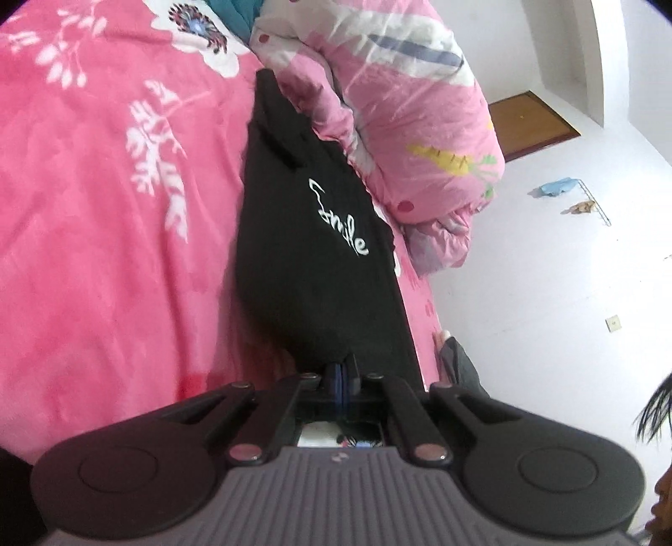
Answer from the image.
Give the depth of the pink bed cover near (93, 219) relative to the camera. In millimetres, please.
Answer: Approximately 131 mm.
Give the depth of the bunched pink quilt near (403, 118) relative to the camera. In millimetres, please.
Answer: Approximately 632 mm.
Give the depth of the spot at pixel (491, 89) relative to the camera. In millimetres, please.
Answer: Approximately 2355 mm.
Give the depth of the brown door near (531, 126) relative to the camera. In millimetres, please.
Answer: Approximately 2008 mm.
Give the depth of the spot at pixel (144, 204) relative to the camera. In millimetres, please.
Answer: Approximately 170 mm.
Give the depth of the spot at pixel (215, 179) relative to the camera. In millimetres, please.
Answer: Approximately 252 mm.
